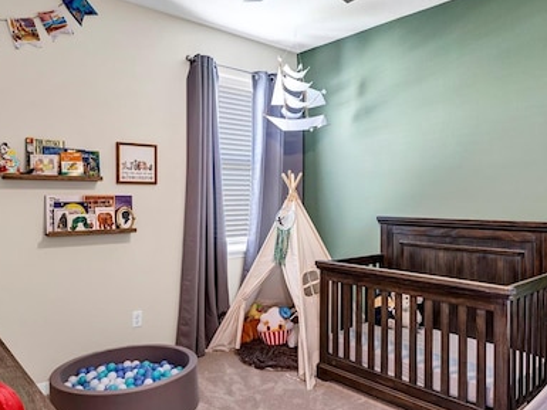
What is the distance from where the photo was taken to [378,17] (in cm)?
333

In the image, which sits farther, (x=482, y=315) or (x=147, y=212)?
(x=147, y=212)

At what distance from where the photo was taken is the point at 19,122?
282cm

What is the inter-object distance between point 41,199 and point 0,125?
0.47m

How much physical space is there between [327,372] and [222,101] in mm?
2288

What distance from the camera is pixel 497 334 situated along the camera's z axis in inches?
81.3

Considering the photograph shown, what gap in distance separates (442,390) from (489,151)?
4.99ft

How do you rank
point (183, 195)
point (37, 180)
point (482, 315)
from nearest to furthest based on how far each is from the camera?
point (482, 315), point (37, 180), point (183, 195)

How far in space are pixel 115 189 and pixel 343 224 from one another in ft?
5.95

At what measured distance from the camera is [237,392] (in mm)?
2806

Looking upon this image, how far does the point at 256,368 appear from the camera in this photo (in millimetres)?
3167

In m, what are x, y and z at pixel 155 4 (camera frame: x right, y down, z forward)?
(-0.81, -1.41, 3.25)

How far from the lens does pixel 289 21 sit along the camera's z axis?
11.4 ft

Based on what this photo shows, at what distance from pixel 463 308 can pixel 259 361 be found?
1560 mm

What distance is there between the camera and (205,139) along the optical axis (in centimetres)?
348

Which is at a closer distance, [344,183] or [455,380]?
[455,380]

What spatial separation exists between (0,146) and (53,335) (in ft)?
3.85

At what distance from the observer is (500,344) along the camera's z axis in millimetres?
2058

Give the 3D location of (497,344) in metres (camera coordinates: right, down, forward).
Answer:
(1.08, 0.67, 2.07)

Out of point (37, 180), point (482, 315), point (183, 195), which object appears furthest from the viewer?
point (183, 195)

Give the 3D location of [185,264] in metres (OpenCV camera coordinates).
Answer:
(-0.64, 0.44, 3.46)

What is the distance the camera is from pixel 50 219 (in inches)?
115

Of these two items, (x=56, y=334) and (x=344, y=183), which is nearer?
(x=56, y=334)
